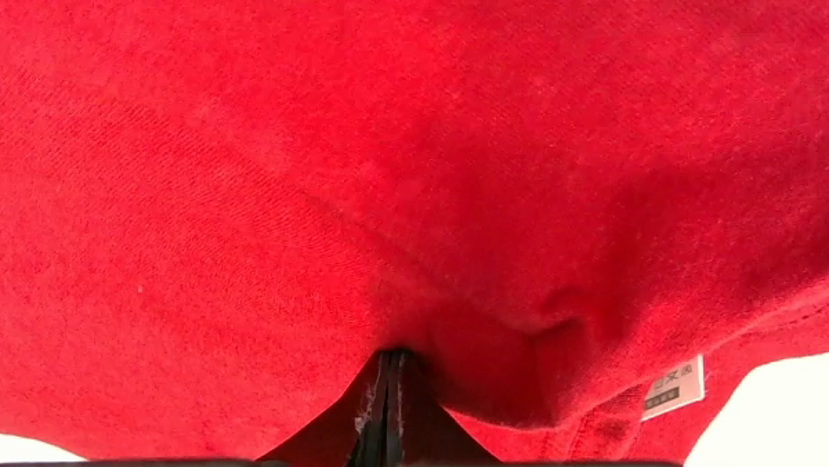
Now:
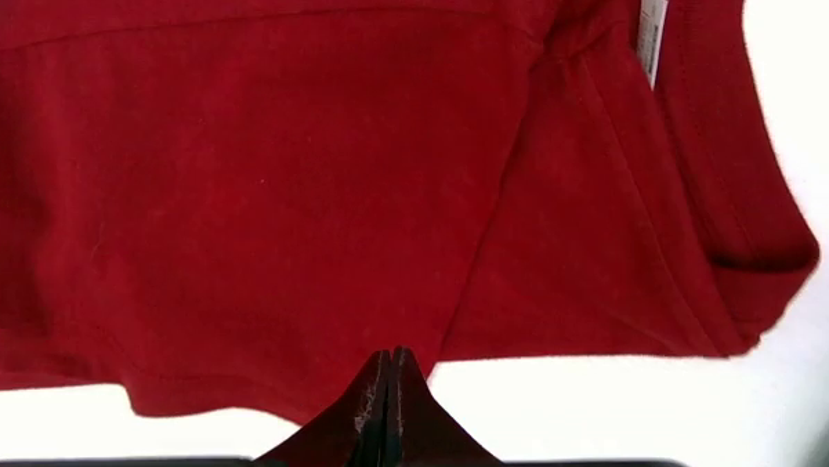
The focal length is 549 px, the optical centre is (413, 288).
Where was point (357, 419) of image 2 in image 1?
on the gripper
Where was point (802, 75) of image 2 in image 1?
out of view
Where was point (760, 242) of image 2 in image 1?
out of view
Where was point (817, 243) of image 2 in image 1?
out of view
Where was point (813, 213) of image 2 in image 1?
out of view
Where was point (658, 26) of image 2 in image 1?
moved
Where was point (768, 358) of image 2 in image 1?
out of view
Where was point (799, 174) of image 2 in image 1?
out of view
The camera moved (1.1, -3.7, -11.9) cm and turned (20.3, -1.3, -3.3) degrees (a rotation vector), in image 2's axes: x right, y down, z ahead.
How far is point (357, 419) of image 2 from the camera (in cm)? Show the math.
Same point in image 1: it moves with the camera, so can't triangulate
Estimated depth ≈ 9.5 cm
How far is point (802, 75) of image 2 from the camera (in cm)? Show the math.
Same point in image 1: out of view, so can't triangulate
Estimated depth ≈ 16.4 cm
